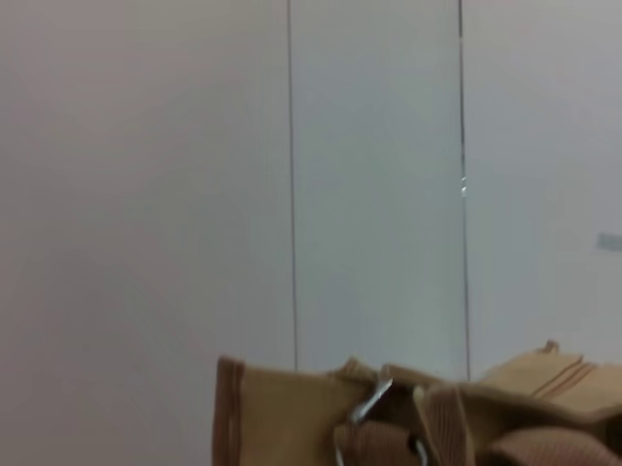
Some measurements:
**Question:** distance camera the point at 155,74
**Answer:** About 0.560 m

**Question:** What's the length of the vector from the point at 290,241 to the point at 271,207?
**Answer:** About 0.047 m

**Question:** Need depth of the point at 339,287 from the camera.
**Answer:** About 0.724 m

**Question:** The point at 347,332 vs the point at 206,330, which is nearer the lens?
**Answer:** The point at 206,330

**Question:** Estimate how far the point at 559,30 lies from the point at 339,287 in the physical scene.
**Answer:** About 0.476 m

